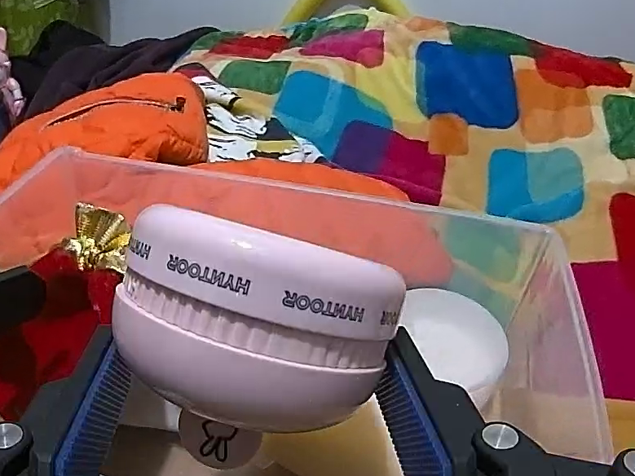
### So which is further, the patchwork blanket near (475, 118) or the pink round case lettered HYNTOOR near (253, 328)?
The patchwork blanket.

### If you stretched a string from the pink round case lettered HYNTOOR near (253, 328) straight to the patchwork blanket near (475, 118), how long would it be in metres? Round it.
Around 0.62m.

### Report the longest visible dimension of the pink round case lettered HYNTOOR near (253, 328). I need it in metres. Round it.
Around 0.06m.

